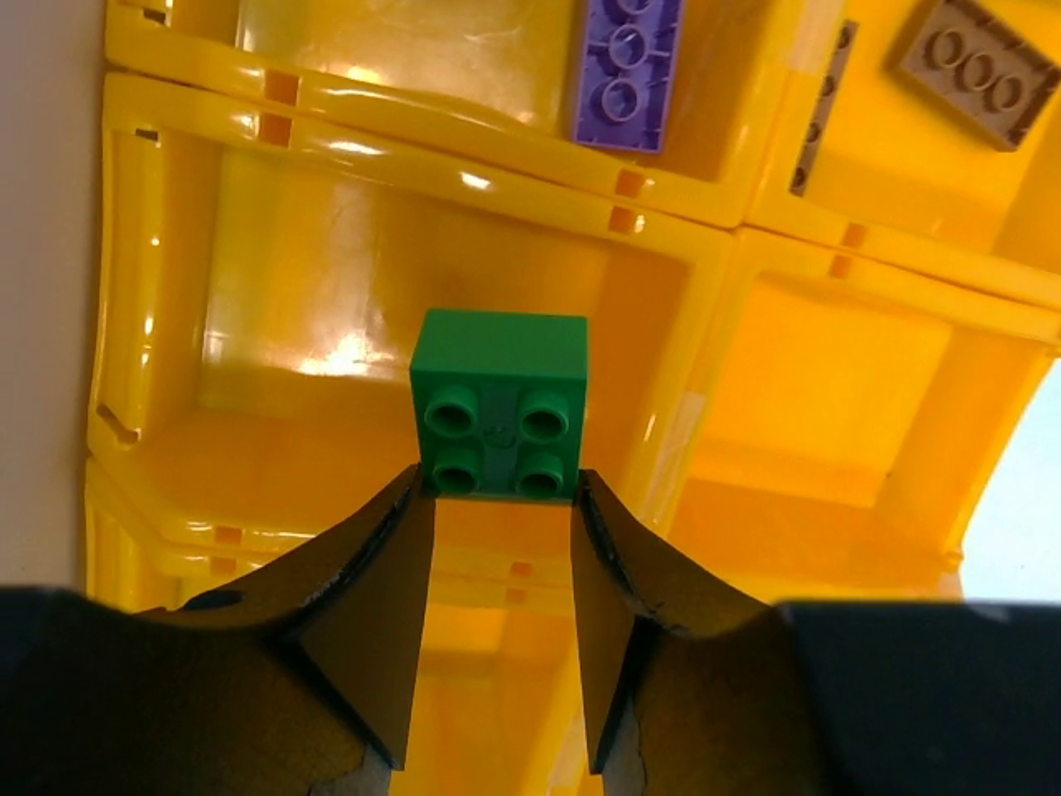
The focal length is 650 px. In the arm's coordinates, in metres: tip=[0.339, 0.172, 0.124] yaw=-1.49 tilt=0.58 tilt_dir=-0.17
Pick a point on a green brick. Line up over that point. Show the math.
Green brick: pixel (499, 377)
Spot straight below the gripper: (502, 479)
Error right in the image ≈ -0.003 m
Error up in the image ≈ 0.031 m
Image right, in the arm's axes = (cos(yaw), sin(yaw)) = (cos(-1.49), sin(-1.49)) = (0.081, -0.997)
Image up, in the arm's axes = (-sin(yaw), cos(yaw)) = (0.997, 0.081)
Move = error right * image right + error up * image up = -0.003 * (0.081, -0.997) + 0.031 * (0.997, 0.081) = (0.031, 0.006) m
Goal = tip + move = (0.339, 0.172) + (0.031, 0.006) = (0.370, 0.178) m
Length of the move = sqrt(0.031^2 + 0.006^2) = 0.032 m
Already lined up (within 0.02 m)? 0.032 >= 0.02, so no
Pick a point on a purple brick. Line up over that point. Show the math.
Purple brick: pixel (632, 33)
Spot straight below the gripper: (502, 479)
Error right in the image ≈ 0.053 m
Error up in the image ≈ 0.112 m
Image right, in the arm's axes = (cos(yaw), sin(yaw)) = (cos(-1.49), sin(-1.49)) = (0.081, -0.997)
Image up, in the arm's axes = (-sin(yaw), cos(yaw)) = (0.997, 0.081)
Move = error right * image right + error up * image up = 0.053 * (0.081, -0.997) + 0.112 * (0.997, 0.081) = (0.116, -0.044) m
Goal = tip + move = (0.339, 0.172) + (0.116, -0.044) = (0.455, 0.128) m
Length of the move = sqrt(0.116^2 + (-0.044)^2) = 0.124 m
Already lined up (within 0.02 m)? 0.124 >= 0.02, so no
